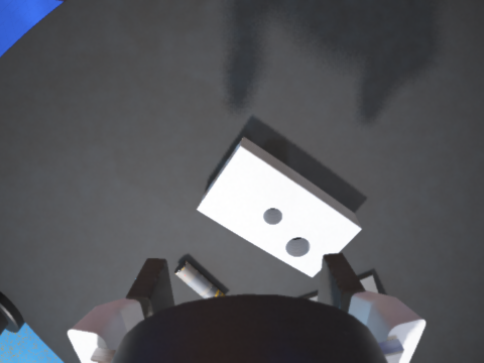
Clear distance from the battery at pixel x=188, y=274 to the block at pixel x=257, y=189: 5.9 centimetres
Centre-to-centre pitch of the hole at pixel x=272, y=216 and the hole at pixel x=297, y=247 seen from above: 3.0 centimetres
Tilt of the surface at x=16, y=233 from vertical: 90 deg
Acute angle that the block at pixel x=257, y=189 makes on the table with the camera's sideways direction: 33 deg
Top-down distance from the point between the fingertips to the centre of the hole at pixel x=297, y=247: 4.4 centimetres
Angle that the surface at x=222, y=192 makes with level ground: 0 deg
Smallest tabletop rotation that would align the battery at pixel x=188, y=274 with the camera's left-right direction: 49 deg
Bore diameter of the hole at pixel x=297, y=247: 1.8 centimetres
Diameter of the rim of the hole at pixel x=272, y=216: 1.3 centimetres
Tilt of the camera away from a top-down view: 24 deg
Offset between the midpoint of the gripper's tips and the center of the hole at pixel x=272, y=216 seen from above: 1.4 centimetres
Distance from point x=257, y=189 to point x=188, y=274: 10.0 centimetres
